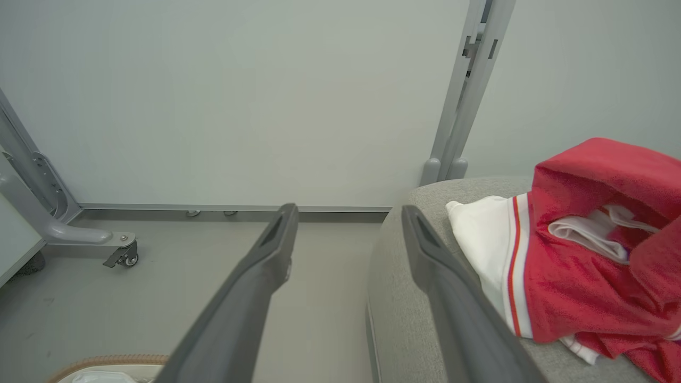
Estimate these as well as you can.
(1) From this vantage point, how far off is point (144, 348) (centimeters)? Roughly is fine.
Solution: Approx. 48cm.
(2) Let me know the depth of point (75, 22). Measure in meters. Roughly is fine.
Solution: Approx. 0.44m.
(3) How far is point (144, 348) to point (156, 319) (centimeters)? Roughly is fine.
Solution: Approx. 6cm.
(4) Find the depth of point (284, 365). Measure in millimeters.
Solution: Approx. 473mm.
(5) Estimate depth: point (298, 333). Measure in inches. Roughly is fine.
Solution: Approx. 20in.
